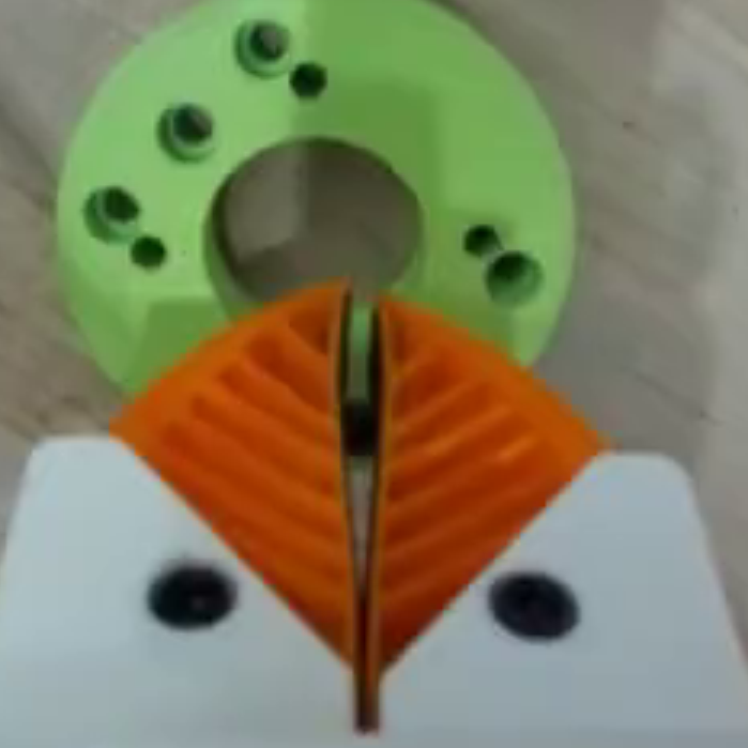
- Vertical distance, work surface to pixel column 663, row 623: 13 cm
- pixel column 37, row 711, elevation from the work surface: 14 cm
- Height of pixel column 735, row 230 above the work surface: 0 cm
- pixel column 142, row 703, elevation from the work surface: 14 cm
